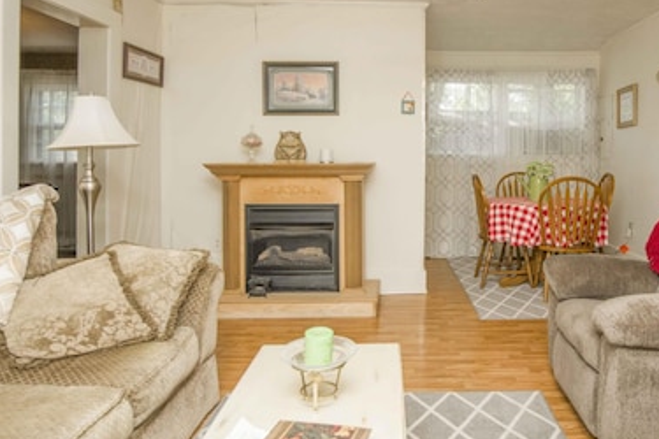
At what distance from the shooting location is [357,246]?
3913mm

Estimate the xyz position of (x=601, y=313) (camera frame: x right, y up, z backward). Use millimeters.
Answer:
(980, -340, -1718)

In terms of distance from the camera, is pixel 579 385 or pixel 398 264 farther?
pixel 398 264

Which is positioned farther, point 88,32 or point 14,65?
point 88,32

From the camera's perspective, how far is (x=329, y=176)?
12.6 feet

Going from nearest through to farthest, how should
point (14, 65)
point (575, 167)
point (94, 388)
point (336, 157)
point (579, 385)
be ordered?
point (94, 388) < point (579, 385) < point (14, 65) < point (336, 157) < point (575, 167)

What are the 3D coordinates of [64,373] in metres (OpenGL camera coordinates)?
(-0.81, -0.47, -1.83)

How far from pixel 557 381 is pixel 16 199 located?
245 cm

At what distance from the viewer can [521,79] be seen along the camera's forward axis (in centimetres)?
541

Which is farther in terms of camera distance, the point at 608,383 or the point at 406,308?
the point at 406,308

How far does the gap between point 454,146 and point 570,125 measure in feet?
4.52

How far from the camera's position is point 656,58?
3915 mm

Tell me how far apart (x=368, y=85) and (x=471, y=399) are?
2.60 meters

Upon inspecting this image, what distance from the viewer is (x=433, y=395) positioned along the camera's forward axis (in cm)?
241

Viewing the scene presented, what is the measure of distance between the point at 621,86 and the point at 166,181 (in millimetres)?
4419

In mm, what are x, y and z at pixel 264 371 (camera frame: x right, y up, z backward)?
(-198, -500, -1824)

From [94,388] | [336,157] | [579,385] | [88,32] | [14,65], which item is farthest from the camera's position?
[336,157]

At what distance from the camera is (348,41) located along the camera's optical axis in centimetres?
405

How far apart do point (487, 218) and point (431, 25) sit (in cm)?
194

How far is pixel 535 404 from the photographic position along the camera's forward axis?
7.40 feet

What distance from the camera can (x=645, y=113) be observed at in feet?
13.8

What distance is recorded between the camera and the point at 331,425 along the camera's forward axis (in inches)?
52.7

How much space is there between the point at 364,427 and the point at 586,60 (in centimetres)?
545
